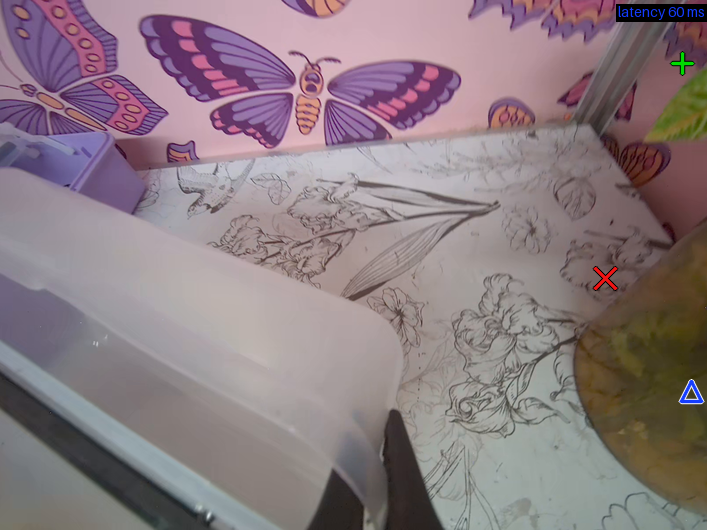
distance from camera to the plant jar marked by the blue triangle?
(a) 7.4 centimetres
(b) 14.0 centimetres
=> b
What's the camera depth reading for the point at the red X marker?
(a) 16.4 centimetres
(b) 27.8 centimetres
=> b
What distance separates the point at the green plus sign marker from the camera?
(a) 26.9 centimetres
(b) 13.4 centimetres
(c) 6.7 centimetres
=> a
